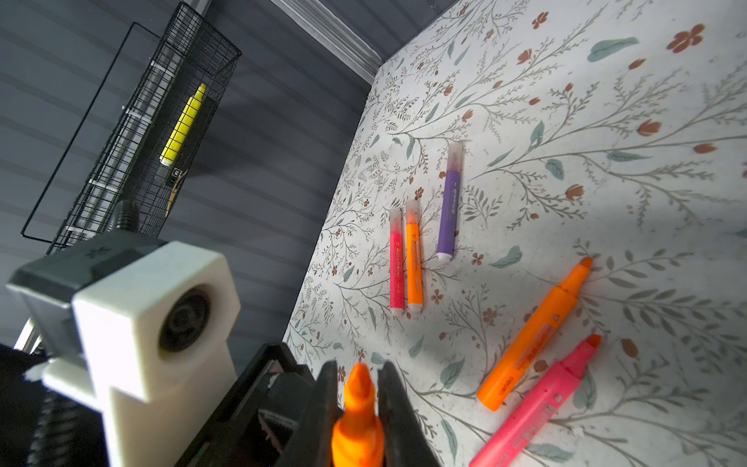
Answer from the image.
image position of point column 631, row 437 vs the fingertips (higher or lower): lower
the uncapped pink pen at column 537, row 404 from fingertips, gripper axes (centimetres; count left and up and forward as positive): -10.8, -7.5, 3.8
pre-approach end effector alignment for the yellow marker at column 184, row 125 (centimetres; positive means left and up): 25.6, 4.5
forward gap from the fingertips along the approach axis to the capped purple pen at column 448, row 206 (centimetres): 19.8
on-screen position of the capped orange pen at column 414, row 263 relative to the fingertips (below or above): above
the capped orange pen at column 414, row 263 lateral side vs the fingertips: right
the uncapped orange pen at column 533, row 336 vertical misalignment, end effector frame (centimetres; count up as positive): -5.1
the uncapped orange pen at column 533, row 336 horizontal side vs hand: right
